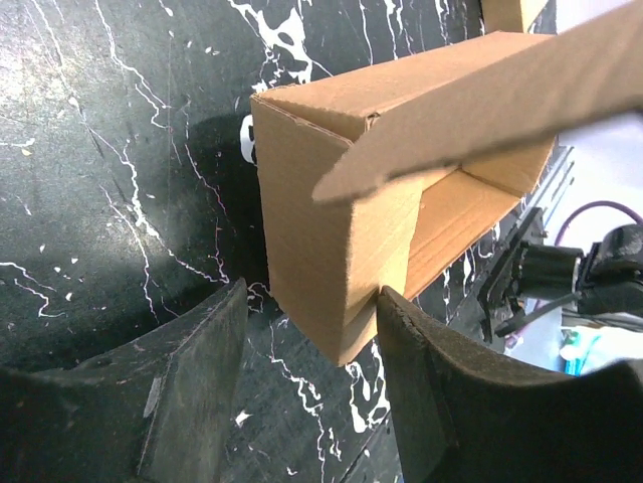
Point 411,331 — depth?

9.7 cm

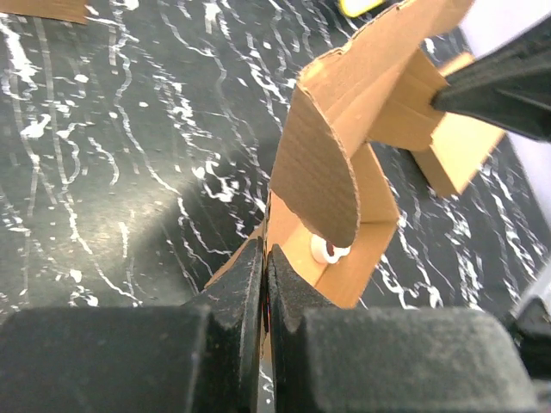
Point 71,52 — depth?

26.5 cm

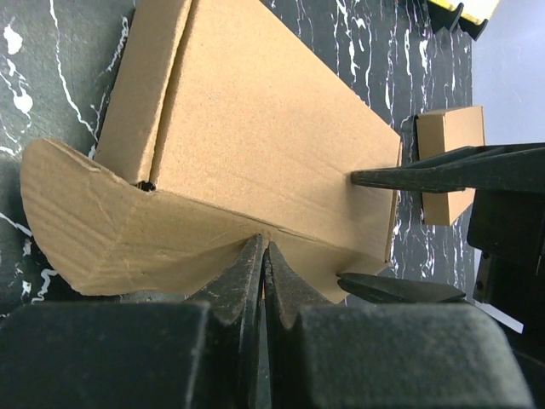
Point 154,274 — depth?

12.9 cm

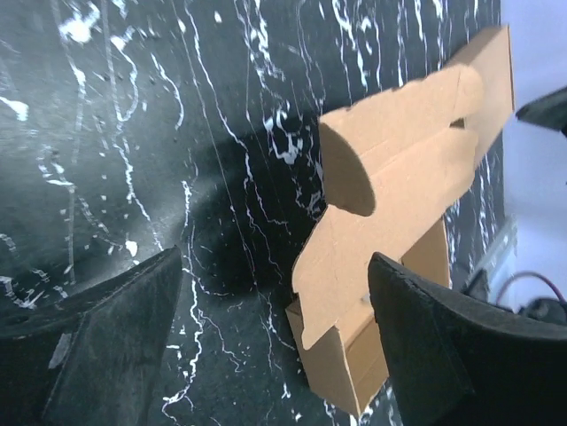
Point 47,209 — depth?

16.1 cm

